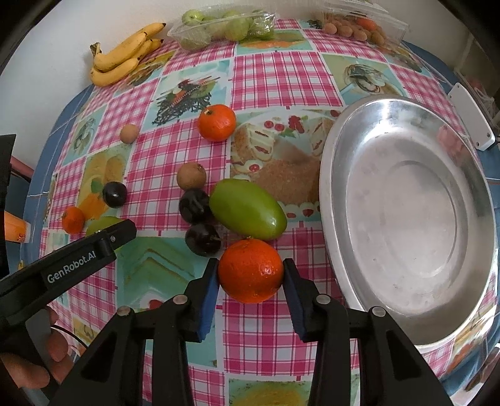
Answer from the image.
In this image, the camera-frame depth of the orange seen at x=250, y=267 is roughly 10 centimetres.
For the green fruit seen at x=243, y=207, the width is 3 centimetres.
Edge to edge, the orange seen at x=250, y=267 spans 4 centimetres.
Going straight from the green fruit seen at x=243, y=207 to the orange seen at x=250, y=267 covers 4 centimetres.
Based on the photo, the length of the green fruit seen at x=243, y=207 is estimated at 6 centimetres.
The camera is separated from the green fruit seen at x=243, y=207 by 13 centimetres.
